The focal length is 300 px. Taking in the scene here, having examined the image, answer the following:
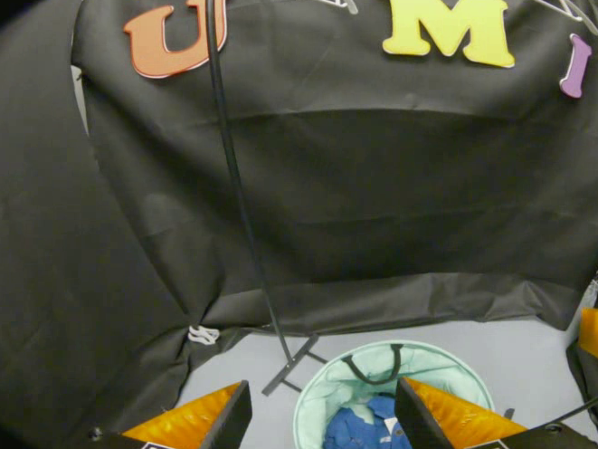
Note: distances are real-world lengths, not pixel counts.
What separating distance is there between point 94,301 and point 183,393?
0.613 metres

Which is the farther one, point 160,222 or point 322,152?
point 160,222

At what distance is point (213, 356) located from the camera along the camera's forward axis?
3.486 ft

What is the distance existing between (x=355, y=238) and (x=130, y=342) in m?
0.886

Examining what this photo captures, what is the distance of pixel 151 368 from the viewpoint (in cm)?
93.4

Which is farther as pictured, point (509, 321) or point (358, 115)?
point (509, 321)

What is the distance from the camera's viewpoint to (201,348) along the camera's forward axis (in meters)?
1.067

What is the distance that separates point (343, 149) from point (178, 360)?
110.6 cm

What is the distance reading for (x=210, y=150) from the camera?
69.0cm

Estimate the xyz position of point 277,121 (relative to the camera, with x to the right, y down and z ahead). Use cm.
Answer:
(-5.2, -26.2, 61.0)

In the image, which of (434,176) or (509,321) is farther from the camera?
(509,321)

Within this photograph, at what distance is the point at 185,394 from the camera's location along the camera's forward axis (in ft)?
3.090

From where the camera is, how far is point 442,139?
0.589m

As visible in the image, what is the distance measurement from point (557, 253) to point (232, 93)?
1.072 metres

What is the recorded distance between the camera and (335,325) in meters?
0.955

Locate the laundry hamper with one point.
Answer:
[327,383]

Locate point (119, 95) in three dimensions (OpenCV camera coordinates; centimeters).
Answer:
(-47.3, -40.3, 58.1)

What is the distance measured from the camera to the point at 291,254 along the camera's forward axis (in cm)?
83.6
